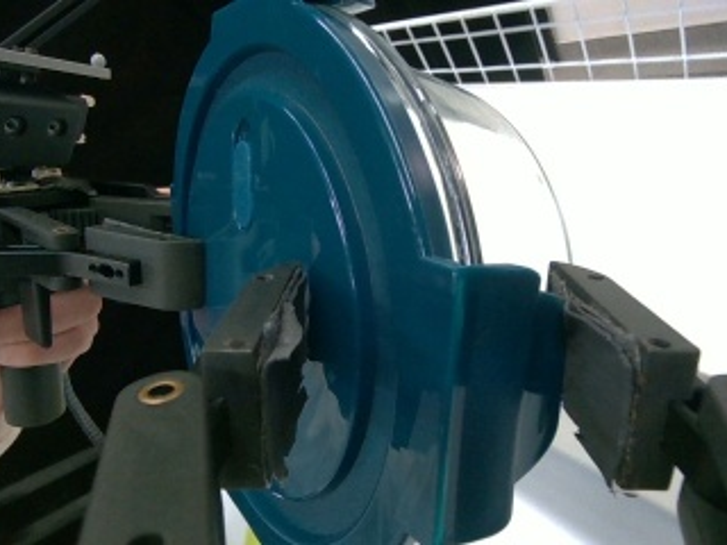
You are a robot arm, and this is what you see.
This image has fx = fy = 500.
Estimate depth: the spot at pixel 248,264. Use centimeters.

14.7 centimeters.

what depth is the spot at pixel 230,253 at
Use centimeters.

16.4 centimeters.

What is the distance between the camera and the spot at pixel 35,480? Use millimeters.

1141 millimeters.

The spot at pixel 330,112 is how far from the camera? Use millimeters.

94 millimeters.

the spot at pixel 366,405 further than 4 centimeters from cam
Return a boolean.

True

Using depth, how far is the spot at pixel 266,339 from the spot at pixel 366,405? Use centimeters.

2.7 centimeters.

